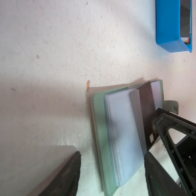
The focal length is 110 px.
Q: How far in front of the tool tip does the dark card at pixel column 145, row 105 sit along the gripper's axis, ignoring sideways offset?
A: 0.070 metres.
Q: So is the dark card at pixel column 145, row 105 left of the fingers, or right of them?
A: Right.
